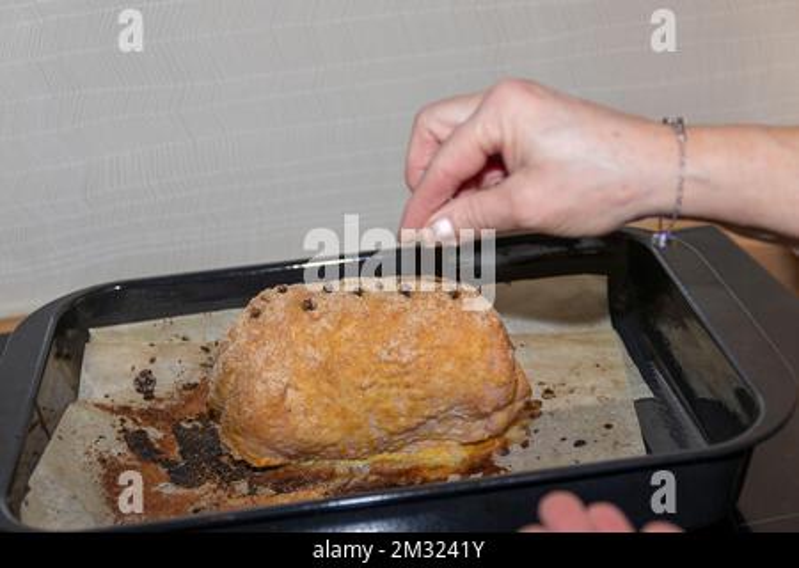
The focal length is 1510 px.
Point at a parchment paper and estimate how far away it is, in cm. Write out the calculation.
Position in the image: (181, 355)
Edge pixels: (59, 425), (629, 361)
Apparent size = √((629 − 59)² + (425 − 361)²) = 574 px
Physical size ≈ 30.9 cm
Distance from the camera = focal length × physical size / apparent size = 1510 × 30.9 / 574 = 81.3 cm
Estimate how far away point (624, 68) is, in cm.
102.3
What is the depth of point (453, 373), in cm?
76.4
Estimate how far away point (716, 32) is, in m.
1.02
